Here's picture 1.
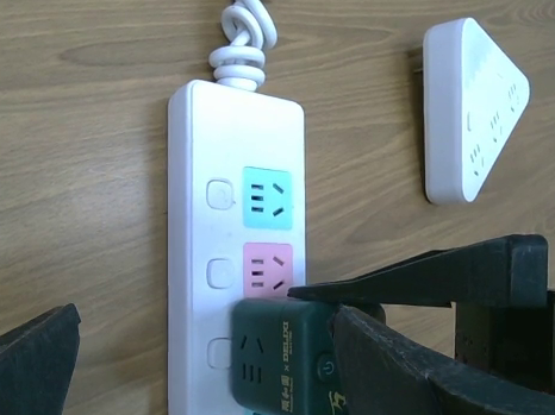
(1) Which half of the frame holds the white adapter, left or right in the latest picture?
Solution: Right.
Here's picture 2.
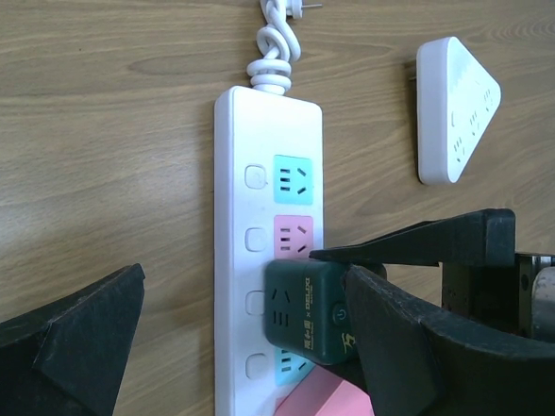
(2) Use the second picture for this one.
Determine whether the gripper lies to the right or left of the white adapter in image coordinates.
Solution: Left.
